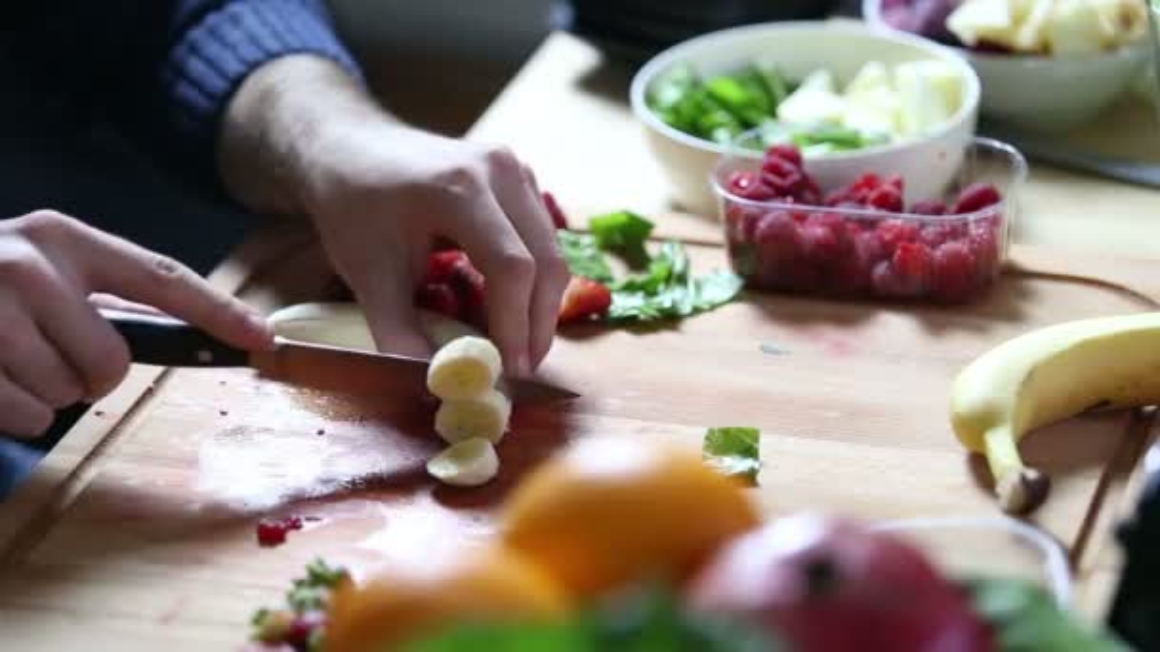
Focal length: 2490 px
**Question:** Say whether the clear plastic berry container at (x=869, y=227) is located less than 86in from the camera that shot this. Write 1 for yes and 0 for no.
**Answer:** 1

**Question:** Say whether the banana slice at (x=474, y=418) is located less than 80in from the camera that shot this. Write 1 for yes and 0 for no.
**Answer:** 1

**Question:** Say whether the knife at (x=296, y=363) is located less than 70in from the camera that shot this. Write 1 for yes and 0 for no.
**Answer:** 1

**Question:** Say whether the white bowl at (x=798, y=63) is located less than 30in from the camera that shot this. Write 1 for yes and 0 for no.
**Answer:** 0

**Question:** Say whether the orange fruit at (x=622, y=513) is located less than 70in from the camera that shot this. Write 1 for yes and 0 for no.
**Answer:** 1

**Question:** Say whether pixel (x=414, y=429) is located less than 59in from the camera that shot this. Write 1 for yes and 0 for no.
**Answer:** 1

